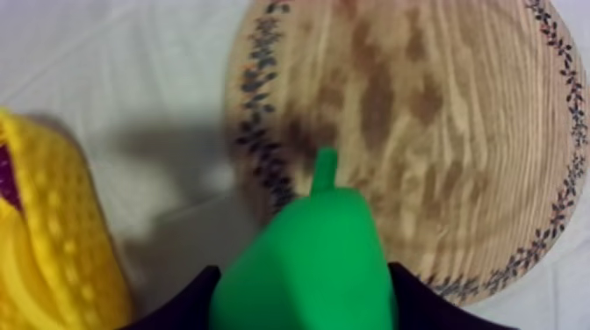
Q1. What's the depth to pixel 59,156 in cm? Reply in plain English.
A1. Pixel 59,156 sits 21.0 centimetres from the camera.

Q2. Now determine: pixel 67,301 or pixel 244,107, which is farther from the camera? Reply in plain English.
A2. Out of pixel 67,301 and pixel 244,107, the one further from the camera is pixel 244,107.

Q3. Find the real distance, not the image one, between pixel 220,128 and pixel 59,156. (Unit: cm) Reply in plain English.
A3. The distance of pixel 220,128 from pixel 59,156 is about 12.8 centimetres.

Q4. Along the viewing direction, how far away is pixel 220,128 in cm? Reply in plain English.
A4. The estimated depth of pixel 220,128 from the camera is 24.2 centimetres.

